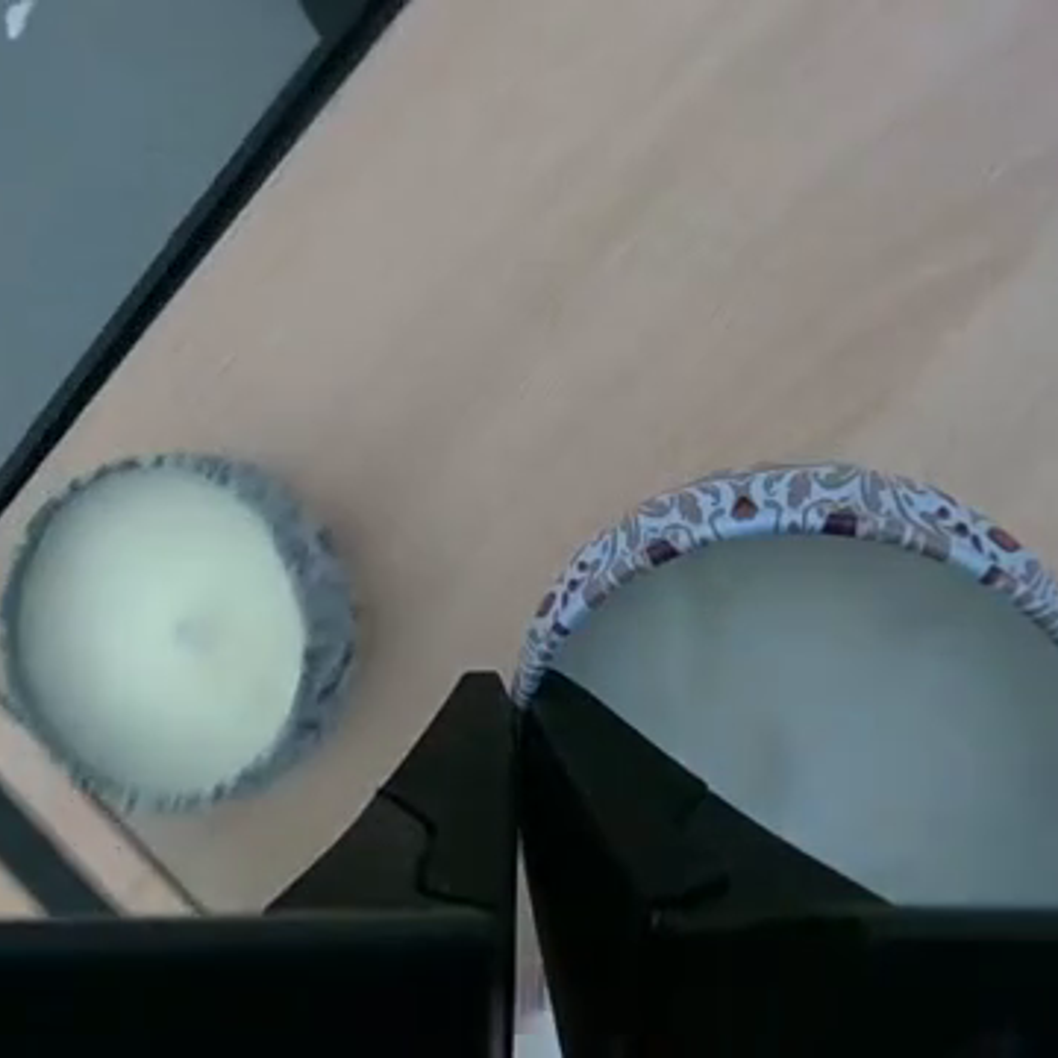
the round patterned candle near column 177, row 601 width (centimeters): 6
the round patterned candle near column 177, row 601 z distance from camera (centimeters): 16
